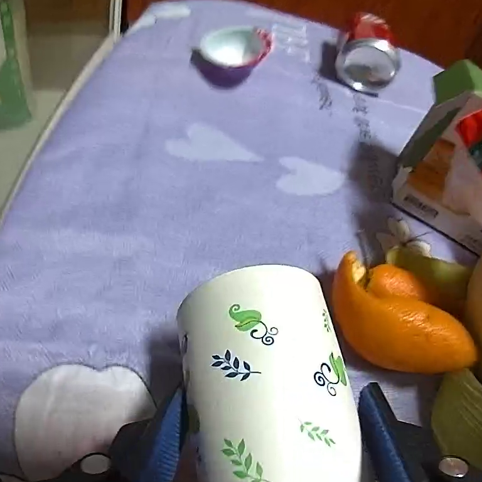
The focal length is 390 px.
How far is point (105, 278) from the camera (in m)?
0.170
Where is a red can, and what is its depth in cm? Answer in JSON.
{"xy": [368, 53], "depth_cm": 27.2}
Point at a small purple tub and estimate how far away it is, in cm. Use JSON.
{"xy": [230, 53], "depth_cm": 26.4}
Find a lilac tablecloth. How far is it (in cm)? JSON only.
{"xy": [108, 216], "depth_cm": 18.6}
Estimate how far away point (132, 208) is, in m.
0.192
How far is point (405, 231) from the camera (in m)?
0.232
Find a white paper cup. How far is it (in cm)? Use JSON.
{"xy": [267, 391], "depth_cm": 9.9}
